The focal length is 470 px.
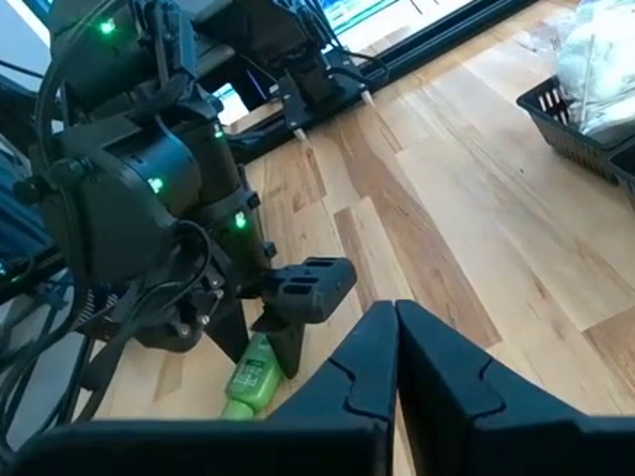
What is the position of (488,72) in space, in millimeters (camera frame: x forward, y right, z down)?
(554, 207, -200)

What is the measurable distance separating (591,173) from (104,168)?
353 mm

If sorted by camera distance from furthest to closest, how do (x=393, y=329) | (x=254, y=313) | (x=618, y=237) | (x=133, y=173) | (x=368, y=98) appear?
(x=368, y=98) → (x=254, y=313) → (x=618, y=237) → (x=133, y=173) → (x=393, y=329)

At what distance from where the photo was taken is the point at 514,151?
435 mm

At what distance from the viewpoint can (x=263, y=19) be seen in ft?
1.877

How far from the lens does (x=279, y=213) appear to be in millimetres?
566

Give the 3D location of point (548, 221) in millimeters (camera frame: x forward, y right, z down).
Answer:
(360, 183, -13)

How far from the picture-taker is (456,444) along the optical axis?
0.062 meters

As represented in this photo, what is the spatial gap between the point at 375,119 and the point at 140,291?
0.418 m

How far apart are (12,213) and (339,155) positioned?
2.776m

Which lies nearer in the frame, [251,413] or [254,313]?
[251,413]

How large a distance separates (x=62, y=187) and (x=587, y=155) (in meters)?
0.349

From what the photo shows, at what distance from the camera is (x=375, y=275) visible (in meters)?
0.414

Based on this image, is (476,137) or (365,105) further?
(365,105)

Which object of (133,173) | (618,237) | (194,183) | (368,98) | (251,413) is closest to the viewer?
(133,173)

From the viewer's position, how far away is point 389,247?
17.00 inches

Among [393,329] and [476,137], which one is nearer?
[393,329]

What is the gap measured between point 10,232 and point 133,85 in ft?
9.383

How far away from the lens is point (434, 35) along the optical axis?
26.79 inches

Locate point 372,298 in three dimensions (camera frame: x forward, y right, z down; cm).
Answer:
(39.7, 4.8, 5.1)

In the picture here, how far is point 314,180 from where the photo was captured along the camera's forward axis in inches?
22.85

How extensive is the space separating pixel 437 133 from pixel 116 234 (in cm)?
37.7

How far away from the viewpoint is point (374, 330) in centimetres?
8.5
